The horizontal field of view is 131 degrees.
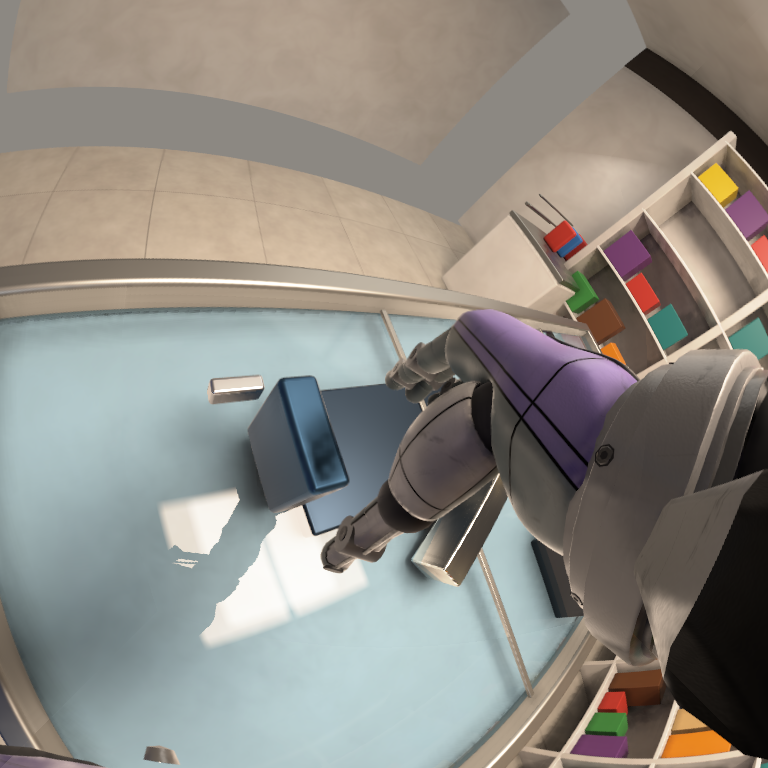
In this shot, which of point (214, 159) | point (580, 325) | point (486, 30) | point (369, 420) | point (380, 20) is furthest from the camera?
point (486, 30)

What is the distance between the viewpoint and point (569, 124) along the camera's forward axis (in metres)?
2.161

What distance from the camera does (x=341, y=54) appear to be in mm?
2064

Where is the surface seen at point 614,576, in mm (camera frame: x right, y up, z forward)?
(33, -28, 35)

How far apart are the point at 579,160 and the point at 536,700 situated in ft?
11.454

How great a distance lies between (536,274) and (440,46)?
2.844 m

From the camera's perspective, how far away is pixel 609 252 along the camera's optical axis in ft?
5.660

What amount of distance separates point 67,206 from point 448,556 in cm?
199.4

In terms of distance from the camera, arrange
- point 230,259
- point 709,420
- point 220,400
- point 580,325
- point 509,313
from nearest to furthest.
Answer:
point 709,420 → point 220,400 → point 509,313 → point 580,325 → point 230,259

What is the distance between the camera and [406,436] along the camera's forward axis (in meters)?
0.103

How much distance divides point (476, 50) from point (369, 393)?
4186 mm

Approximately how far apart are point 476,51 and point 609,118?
5.370 feet

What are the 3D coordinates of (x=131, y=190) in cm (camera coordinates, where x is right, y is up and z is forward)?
(-131.5, 100.8, 118.9)

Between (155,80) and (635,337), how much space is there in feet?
14.940

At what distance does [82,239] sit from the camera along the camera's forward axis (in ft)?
3.111

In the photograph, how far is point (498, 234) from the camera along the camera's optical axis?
1.978 meters

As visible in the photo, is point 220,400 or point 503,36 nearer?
point 220,400

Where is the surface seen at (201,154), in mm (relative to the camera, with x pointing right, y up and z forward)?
(-1186, 1492, 1595)

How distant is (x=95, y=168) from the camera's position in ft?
3.562

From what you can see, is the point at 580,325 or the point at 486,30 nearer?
the point at 580,325

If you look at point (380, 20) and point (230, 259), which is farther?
point (380, 20)

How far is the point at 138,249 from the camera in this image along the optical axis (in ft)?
3.647

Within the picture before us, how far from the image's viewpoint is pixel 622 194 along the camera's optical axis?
6.530 ft
